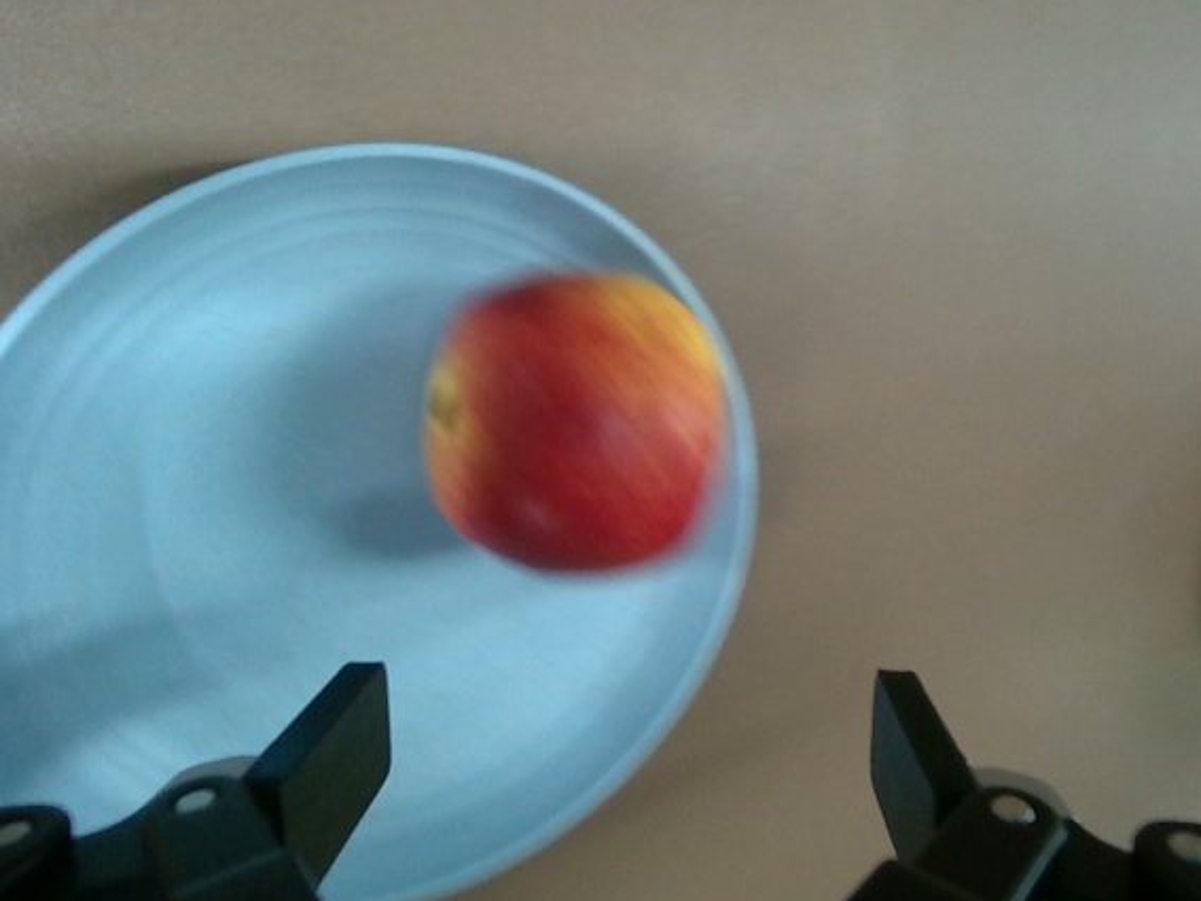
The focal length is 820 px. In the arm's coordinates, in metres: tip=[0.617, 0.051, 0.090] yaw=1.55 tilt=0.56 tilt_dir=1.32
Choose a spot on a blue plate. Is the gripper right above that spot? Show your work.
Blue plate: pixel (223, 531)
Spot straight below the gripper: (491, 572)
Error right in the image ≈ -0.066 m
Error up in the image ≈ 0.027 m
Image right, in the arm's axes = (cos(yaw), sin(yaw)) = (cos(1.55), sin(1.55)) = (0.021, 1.000)
Image up, in the arm's axes = (-sin(yaw), cos(yaw)) = (-1.000, 0.021)
Move = error right × image right + error up × image up = -0.066 × (0.021, 1.000) + 0.027 × (-1.000, 0.021) = (-0.028, -0.065) m
Target = tip + move = (0.617, 0.051) + (-0.028, -0.065) = (0.589, -0.014) m
Length of the move = √((-0.028)² + (-0.065)²) = 0.071 m
Lined up (within 0.02 m)? 0.071 ≥ 0.02, so no
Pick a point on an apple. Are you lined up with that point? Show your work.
Apple: pixel (577, 382)
Spot straight below the gripper: (491, 572)
Error right in the image ≈ 0.002 m
Error up in the image ≈ 0.064 m
Image right, in the arm's axes = (cos(yaw), sin(yaw)) = (cos(1.55), sin(1.55)) = (0.021, 1.000)
Image up, in the arm's axes = (-sin(yaw), cos(yaw)) = (-1.000, 0.021)
Move = error right × image right + error up × image up = 0.002 × (0.021, 1.000) + 0.064 × (-1.000, 0.021) = (-0.064, 0.003) m
Target = tip + move = (0.617, 0.051) + (-0.064, 0.003) = (0.553, 0.054) m
Length of the move = √((-0.064)² + 0.003²) = 0.064 m
Lined up (within 0.02 m)? 0.064 ≥ 0.02, so no
